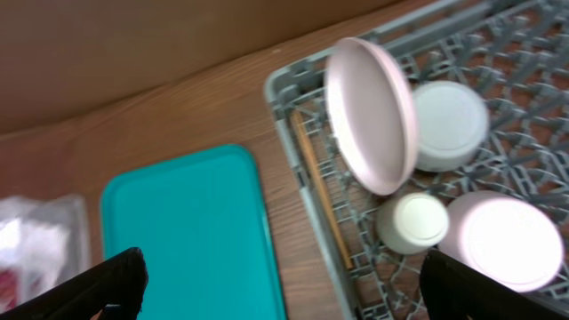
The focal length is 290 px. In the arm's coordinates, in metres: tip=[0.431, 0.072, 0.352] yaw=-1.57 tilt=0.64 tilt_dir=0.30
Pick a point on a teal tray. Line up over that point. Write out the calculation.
Teal tray: at (182, 205)
Spot straight below the gripper: (331, 223)
Offset right in the image ≈ -0.257 m
Offset up in the image ≈ 0.024 m
Image right, in the arm's axes = (cos(yaw), sin(yaw)) = (cos(-1.57), sin(-1.57)) = (0.001, -1.000)
Image up, in the arm's axes = (-sin(yaw), cos(yaw)) = (1.000, 0.001)
Move = offset right * image right + offset up * image up = -0.257 * (0.001, -1.000) + 0.024 * (1.000, 0.001) = (0.024, 0.257) m
Goal = tip + move = (0.431, 0.072) + (0.024, 0.257) = (0.455, 0.329) m
Length of the move = sqrt(0.024^2 + 0.257^2) = 0.258 m
Lined up already (within 0.02 m)? 0.258 >= 0.02, so no
